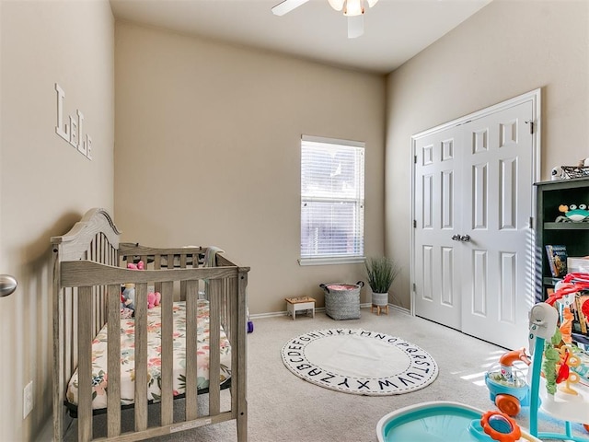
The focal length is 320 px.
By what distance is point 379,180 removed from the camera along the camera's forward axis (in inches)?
160

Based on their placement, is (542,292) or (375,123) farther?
(375,123)

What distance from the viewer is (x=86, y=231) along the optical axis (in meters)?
1.61

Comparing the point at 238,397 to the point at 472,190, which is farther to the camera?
the point at 472,190

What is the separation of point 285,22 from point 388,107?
5.48 ft

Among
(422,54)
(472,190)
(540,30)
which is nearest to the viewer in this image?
(540,30)

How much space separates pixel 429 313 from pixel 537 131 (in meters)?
1.95

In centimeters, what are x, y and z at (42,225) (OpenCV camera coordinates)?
(-104, 2, 134)

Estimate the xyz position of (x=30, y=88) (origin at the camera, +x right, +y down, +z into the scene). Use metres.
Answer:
(-0.99, -0.50, 1.22)

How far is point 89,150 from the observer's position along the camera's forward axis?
2.09m

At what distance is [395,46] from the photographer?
3.39 metres

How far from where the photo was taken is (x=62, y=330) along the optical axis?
1.23 meters

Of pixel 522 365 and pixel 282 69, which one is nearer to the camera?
pixel 522 365

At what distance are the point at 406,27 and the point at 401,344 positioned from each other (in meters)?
2.87

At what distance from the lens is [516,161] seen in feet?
8.39

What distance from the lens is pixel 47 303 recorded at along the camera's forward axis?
1.42m

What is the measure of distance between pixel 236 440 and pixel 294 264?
7.18 feet

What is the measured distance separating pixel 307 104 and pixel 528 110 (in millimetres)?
2085

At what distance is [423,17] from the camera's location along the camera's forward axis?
291 centimetres

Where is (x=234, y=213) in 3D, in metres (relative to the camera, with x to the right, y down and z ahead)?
(-0.63, -0.08, 3.37)

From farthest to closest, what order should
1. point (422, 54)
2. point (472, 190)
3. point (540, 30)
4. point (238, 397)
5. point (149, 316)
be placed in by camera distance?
1. point (422, 54)
2. point (472, 190)
3. point (540, 30)
4. point (149, 316)
5. point (238, 397)

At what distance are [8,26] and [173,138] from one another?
2.12 metres

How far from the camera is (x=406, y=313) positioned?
365cm
